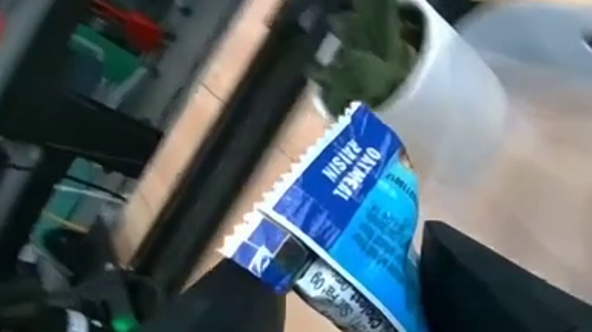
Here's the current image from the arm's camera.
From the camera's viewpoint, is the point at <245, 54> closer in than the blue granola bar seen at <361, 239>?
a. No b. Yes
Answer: a
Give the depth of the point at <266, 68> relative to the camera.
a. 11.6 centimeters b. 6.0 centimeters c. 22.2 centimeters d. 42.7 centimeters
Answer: d
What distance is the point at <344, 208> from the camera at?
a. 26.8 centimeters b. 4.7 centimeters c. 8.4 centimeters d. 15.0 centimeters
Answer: c
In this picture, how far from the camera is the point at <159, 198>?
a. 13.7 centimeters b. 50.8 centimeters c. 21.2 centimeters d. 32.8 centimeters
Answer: b
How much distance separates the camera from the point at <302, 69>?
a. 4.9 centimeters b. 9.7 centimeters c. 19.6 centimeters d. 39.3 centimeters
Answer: d
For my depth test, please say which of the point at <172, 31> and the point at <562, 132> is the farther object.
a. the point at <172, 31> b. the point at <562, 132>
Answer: a
